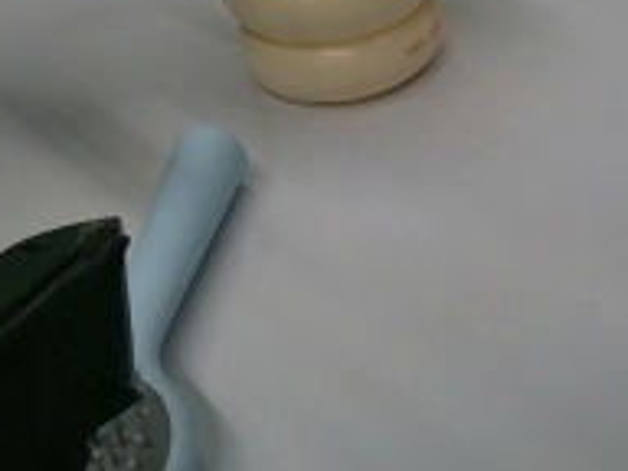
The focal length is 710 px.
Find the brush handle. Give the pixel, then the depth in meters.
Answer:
(194, 201), 0.272 meters

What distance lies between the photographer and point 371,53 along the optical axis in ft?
1.027

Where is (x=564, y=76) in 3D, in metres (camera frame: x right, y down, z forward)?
(0.116, -0.074, 0.315)

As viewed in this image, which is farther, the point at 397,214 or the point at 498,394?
the point at 397,214

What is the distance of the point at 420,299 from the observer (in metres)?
0.244

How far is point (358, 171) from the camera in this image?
299mm

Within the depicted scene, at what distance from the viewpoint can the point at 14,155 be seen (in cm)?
36.3

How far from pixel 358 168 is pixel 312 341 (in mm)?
88

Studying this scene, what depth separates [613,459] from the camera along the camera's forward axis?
18.9cm

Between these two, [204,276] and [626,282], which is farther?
[204,276]

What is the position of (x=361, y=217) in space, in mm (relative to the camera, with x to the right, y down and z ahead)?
(19, -7, 279)

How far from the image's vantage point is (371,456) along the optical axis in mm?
209

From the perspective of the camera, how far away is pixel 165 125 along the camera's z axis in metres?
0.354

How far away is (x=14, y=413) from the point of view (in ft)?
0.224

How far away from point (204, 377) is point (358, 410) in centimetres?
5.4

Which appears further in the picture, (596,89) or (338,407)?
(596,89)

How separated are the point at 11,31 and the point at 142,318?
0.996ft

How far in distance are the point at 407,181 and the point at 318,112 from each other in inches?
2.73
